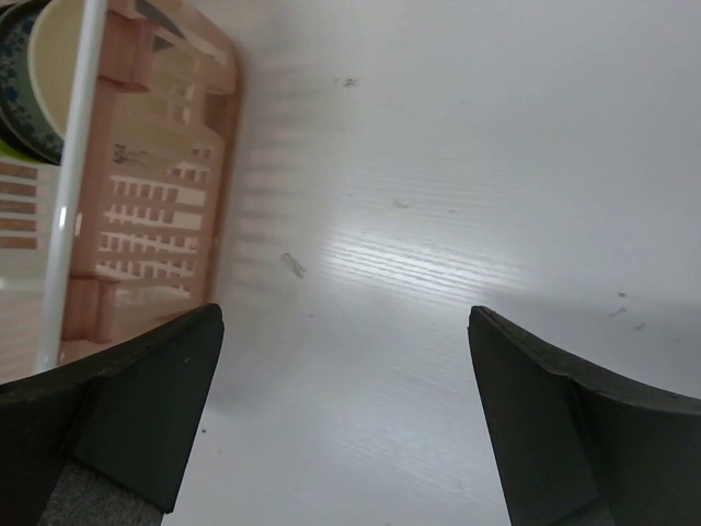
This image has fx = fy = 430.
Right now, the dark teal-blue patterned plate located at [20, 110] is 39.9 cm from the gripper tips.
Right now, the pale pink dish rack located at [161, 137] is 27.4 cm from the gripper tips.
